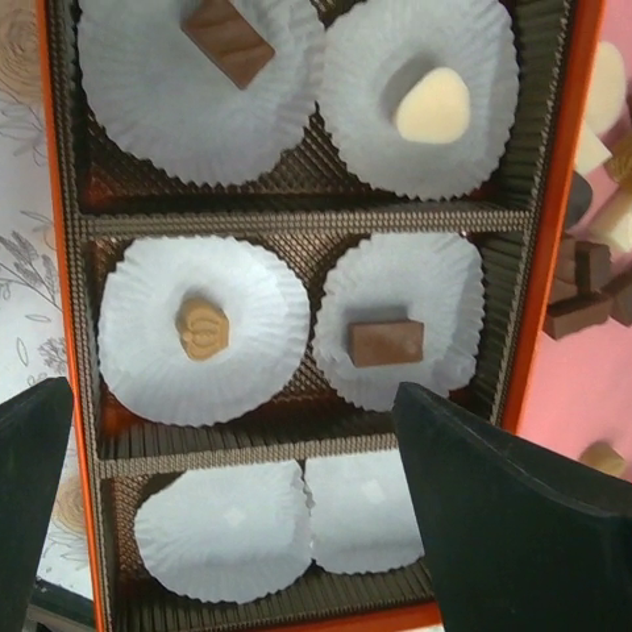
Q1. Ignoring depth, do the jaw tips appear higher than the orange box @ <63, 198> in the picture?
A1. no

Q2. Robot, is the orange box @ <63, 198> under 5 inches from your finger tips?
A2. yes

